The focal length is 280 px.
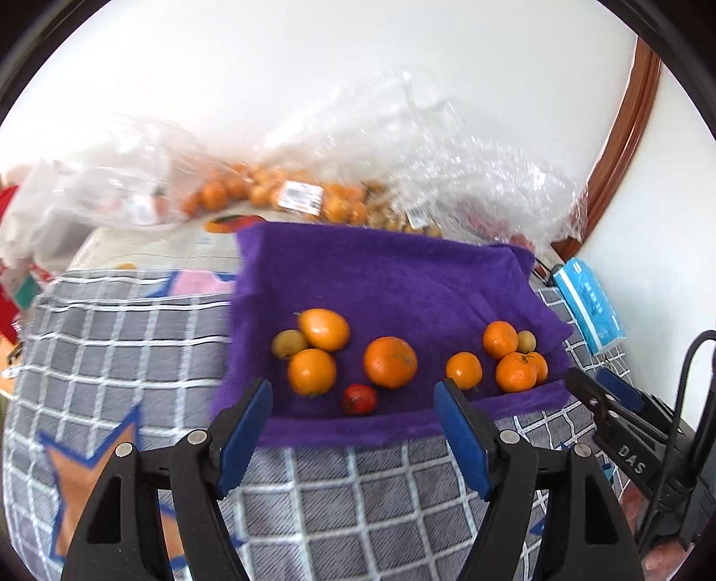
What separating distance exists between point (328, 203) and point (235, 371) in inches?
9.57

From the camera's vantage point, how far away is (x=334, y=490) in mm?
156

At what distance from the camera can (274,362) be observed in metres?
0.194

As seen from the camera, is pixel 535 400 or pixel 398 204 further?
pixel 398 204

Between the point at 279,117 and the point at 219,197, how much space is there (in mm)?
149

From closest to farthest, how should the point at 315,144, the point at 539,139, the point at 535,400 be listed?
the point at 535,400 < the point at 315,144 < the point at 539,139

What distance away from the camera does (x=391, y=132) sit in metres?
0.313

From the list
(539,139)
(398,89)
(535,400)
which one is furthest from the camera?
(539,139)

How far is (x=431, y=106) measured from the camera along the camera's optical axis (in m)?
0.321

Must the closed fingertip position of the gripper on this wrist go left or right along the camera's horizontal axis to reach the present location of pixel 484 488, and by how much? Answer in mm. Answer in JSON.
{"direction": "right", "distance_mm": 36}

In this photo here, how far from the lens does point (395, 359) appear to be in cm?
19.8

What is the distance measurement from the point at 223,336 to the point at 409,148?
0.328m

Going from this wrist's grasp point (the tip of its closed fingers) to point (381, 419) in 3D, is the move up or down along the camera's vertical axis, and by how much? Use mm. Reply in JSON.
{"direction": "down", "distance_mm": 34}

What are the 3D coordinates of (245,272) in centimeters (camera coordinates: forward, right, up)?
(21.8, -9.0, 3.2)

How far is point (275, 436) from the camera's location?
0.486ft

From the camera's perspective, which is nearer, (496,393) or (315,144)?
(496,393)

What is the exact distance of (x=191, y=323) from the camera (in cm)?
20.9

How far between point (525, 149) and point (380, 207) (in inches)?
13.24

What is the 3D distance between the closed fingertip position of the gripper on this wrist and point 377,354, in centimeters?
7.2

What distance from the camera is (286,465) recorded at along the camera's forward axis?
0.160 m

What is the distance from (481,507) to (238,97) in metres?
0.546

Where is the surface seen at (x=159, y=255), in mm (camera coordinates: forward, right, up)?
(249, -216, 62)

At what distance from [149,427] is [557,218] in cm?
64.0

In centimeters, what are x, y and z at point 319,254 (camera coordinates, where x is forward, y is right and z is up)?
(27.6, -3.4, 5.7)

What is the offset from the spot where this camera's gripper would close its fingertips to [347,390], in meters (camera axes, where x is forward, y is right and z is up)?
(0.058, -0.004, -0.022)

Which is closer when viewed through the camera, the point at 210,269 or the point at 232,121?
the point at 210,269

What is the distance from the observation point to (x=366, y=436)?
0.167 m
